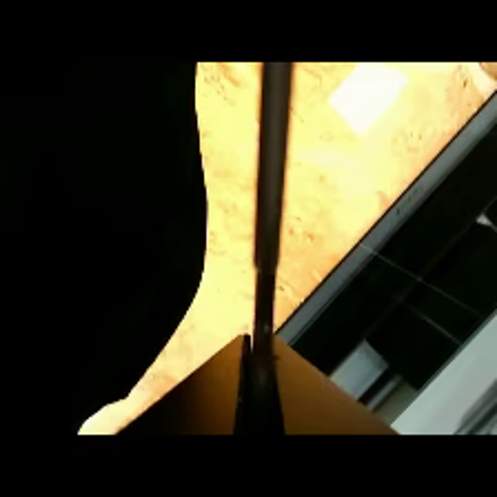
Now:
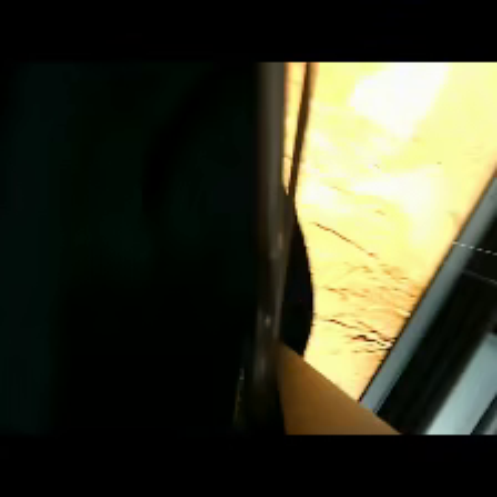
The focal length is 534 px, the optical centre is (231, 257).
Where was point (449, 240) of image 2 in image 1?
[350, 231]
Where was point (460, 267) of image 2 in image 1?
[354, 258]
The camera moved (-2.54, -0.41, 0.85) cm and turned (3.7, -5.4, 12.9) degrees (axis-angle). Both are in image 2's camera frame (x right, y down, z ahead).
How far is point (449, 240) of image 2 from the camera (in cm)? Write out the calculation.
Same point in image 1: (350, 231)
Lens distortion: small
With the camera's turn undone = (350, 231) rotated by (-3.7, 5.4, -12.9) degrees = (398, 233)
Parallax in x = 398 - 449 = -51 px
Pixels from centre = 398 - 231 = 167 px
Depth = (focal length * move right - pixels from centre * move ahead) / parallax = (534 * (-2.54) - 167 * 0.85) / (-51) = (-1356.36 - 141.95) / (-51) = -1498.31 / (-51) = 29.4 cm
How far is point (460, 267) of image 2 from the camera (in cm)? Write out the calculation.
Same point in image 1: (354, 258)
Lens distortion: small
With the camera's turn undone = (354, 258) rotated by (-3.7, 5.4, -12.9) degrees = (409, 259)
Parallax in x = 409 - 460 = -51 px
Pixels from centre = 409 - 231 = 178 px
Depth = (focal length * move right - pixels from centre * move ahead) / parallax = (534 * (-2.54) - 178 * 0.85) / (-51) = (-1356.36 - 151.3) / (-51) = -1507.66 / (-51) = 29.6 cm
